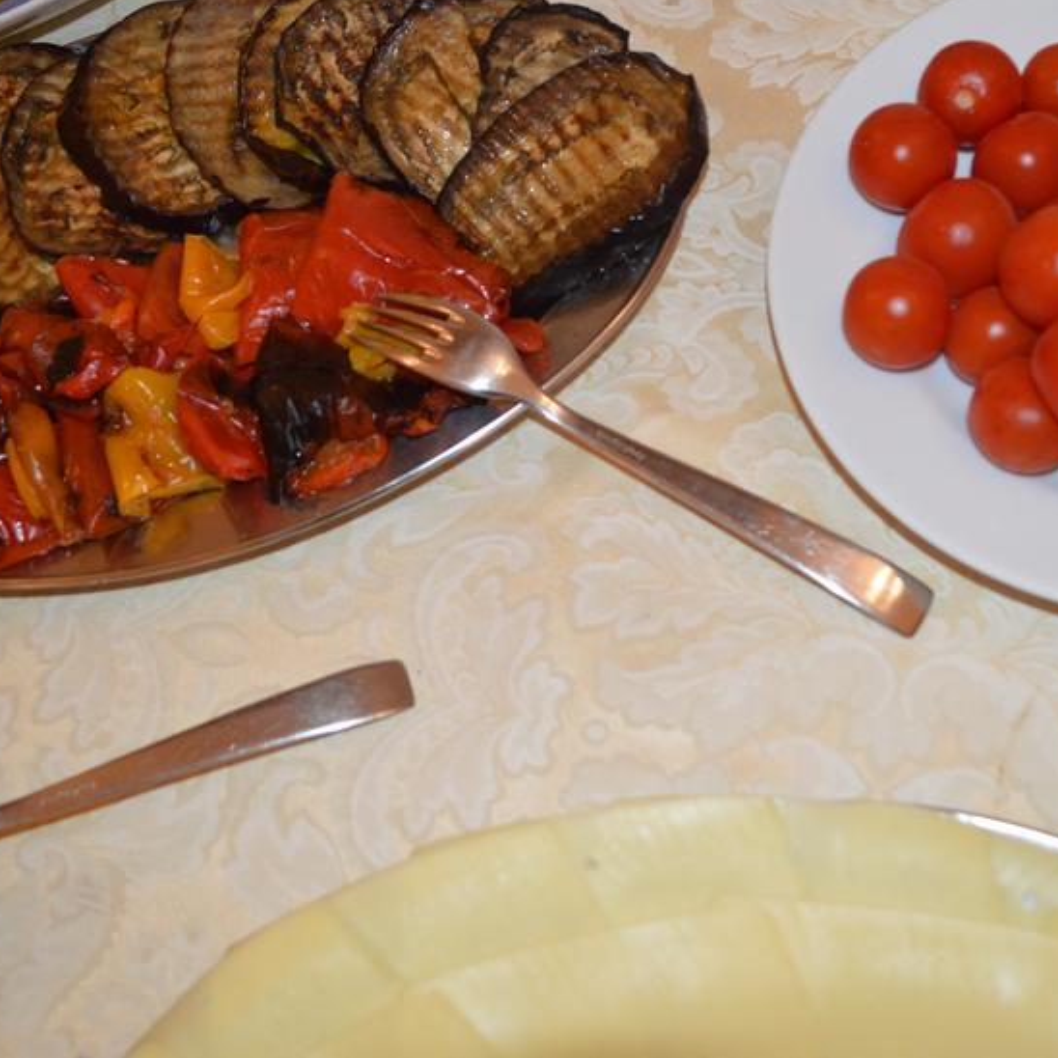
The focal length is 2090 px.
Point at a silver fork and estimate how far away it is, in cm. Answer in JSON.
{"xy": [184, 755], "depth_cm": 62.1}
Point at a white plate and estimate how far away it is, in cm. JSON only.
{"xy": [1047, 516], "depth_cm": 59.7}
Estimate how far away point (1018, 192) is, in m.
0.641
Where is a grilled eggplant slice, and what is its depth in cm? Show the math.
Pixel: (582, 172)
Edge pixels: (477, 251), (694, 83)
Size in the image = √((694 − 477)² + (251 − 83)²) = 274 px
Actual size ≈ 8.5 cm
Distance from the camera = focal length × actual size / size in the image = 2090 × 8.5 / 274 = 64.8 cm
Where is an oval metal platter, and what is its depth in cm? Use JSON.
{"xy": [238, 502], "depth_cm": 65.2}
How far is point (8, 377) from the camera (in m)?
0.666
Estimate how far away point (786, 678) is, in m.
0.620
